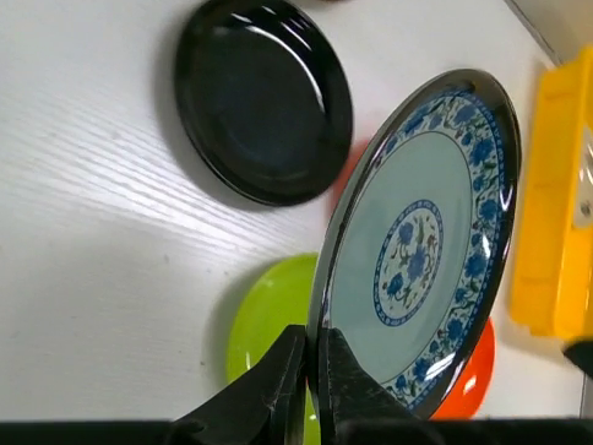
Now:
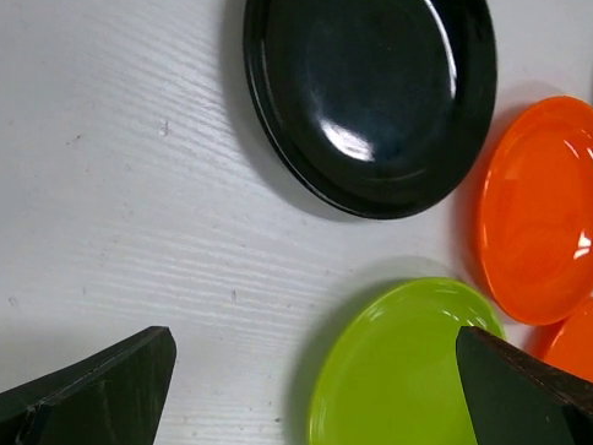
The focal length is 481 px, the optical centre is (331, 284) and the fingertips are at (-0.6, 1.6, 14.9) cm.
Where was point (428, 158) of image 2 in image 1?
[307, 166]
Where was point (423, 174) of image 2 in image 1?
[304, 175]
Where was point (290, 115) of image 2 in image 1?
[208, 131]
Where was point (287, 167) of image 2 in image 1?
[206, 165]
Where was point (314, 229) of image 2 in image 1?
[226, 213]
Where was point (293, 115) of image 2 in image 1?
[210, 131]
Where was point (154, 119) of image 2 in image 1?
[107, 126]
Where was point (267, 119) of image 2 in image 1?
[191, 131]
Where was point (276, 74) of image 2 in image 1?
[196, 102]
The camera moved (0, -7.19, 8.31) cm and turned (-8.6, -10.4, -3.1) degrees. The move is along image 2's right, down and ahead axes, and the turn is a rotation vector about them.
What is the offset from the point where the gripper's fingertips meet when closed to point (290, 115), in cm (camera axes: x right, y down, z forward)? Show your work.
Match in image 1: (208, 131)
Lens distortion: small
Corrected for the turn = (208, 131) rotated by (8.6, 10.4, 3.1) degrees = (304, 48)
Parallax in y = 48 - 115 = -67 px
Pixels from centre = 48 - 284 = -236 px
Depth = (focal length · move down - pixels from centre · move ahead) / parallax = (481 · (-7.19) - (-236) · 8.31) / (-67) = (-3458.39 - (-1961.16)) / (-67) = -1497.23 / (-67) = 22.3 cm
Right of the camera = (x - centre x) · depth / focal length = (290 - 331) · 22.3 / 481 = -1.9 cm
Down from the camera = (y - centre y) · depth / focal length = (115 - 284) · 22.3 / 481 = -7.8 cm
From the fingertips = (right, down, depth) - fingertips = (-1.9, -7.8, 22.3) - (-0.6, 1.6, 14.9) = (-1.3, -9.4, 7.4) cm
If I closed now, would that point be between the fingertips? no
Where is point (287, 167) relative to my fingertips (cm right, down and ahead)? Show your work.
Match in image 1: (206, 165)
Lens distortion: small
Corrected for the turn = (206, 165) rotated by (8.6, 10.4, 3.1) degrees = (301, 85)
Parallax in y = 85 - 167 = -82 px
Pixels from centre = 85 - 284 = -199 px
Depth = (focal length · move down - pixels from centre · move ahead) / parallax = (481 · (-7.19) - (-199) · 8.31) / (-82) = (-3458.39 - (-1653.69)) / (-82) = -1804.7 / (-82) = 22.0 cm
Right of the camera = (x - centre x) · depth / focal length = (287 - 331) · 22.0 / 481 = -2.0 cm
Down from the camera = (y - centre y) · depth / focal length = (167 - 284) · 22.0 / 481 = -5.4 cm
From the fingertips = (right, down, depth) - fingertips = (-2.0, -5.4, 22.0) - (-0.6, 1.6, 14.9) = (-1.4, -7.0, 7.1) cm
If I closed now, would that point be between the fingertips? no
